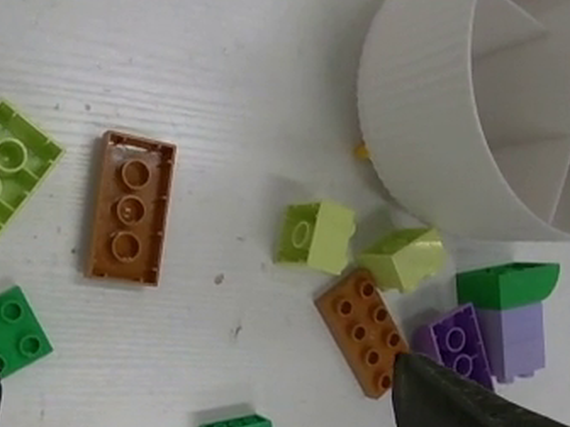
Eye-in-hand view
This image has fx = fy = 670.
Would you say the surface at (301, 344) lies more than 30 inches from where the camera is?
no

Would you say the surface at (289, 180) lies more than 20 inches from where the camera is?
no

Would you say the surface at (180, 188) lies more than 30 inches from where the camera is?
no

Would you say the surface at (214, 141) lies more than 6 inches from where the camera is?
yes

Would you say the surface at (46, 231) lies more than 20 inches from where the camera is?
no

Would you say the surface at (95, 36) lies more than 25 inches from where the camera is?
no

